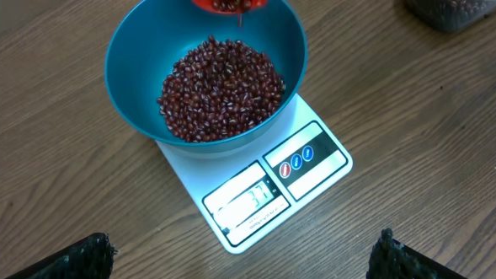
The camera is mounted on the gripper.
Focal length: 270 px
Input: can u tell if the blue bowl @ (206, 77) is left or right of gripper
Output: I'm going with left.
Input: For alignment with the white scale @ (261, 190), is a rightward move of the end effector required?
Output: yes
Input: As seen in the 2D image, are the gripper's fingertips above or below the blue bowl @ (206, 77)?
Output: The gripper's fingertips appear below the blue bowl @ (206, 77) in the 2D image.
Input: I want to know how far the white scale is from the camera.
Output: The camera is 10.4 inches from the white scale.
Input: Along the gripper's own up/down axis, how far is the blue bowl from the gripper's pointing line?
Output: 0.8 inches up relative to the gripper axis.
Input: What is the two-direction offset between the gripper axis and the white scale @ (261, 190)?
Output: Move 0.6 inches right and 3.0 inches down.
